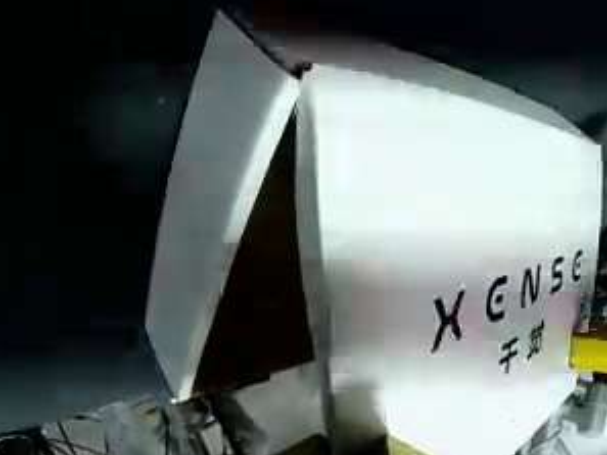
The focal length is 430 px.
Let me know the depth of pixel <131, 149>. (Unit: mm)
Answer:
Approximately 122 millimeters
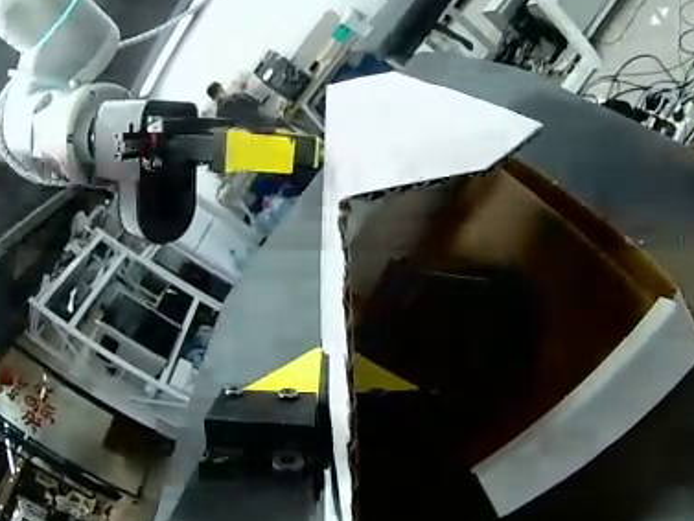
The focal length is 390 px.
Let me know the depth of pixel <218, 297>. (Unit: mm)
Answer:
Approximately 4011 millimeters
